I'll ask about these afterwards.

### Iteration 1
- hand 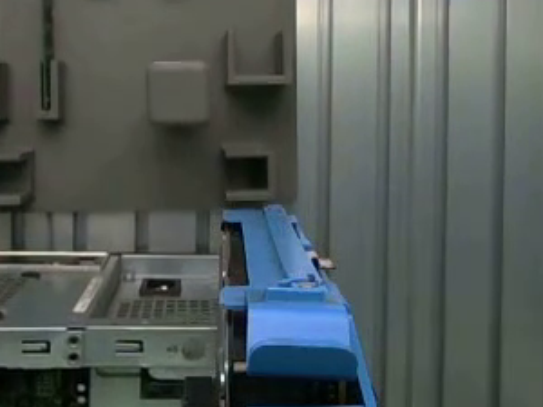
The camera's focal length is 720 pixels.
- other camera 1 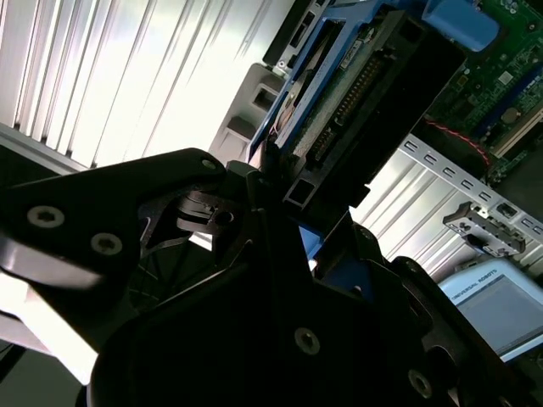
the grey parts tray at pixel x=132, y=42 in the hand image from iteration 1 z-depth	0.442 m

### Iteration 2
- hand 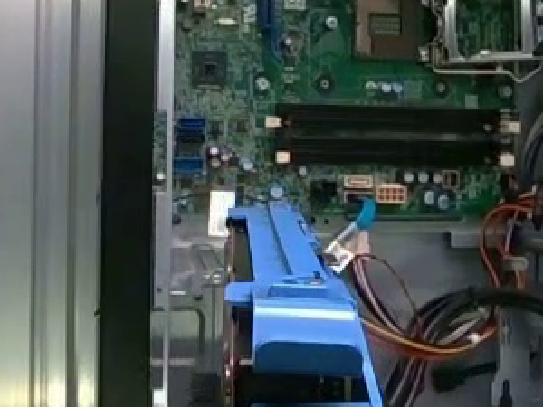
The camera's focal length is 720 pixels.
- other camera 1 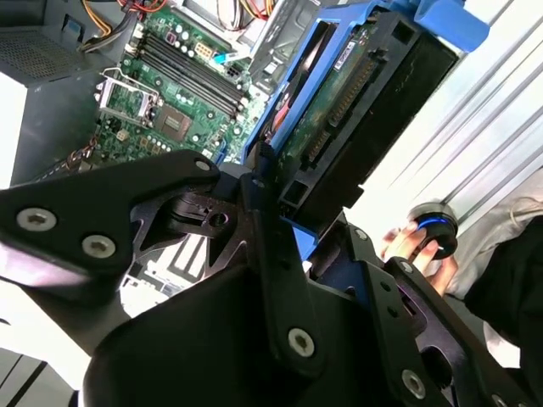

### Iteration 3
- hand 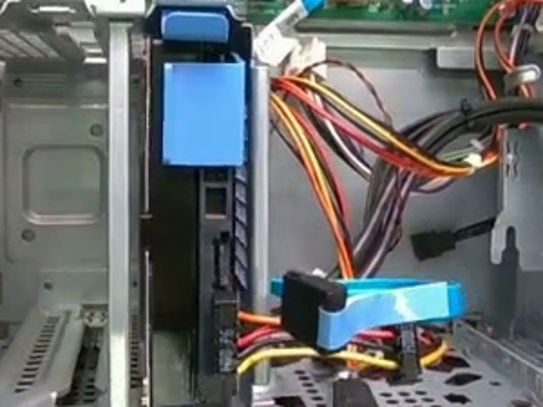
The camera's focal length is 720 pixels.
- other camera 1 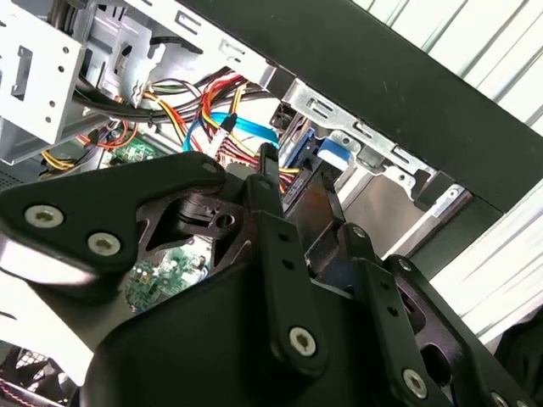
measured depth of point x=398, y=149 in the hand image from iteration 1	0.478 m
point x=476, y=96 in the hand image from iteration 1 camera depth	0.480 m
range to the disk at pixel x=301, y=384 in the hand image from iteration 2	0.120 m
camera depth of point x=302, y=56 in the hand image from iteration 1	0.464 m
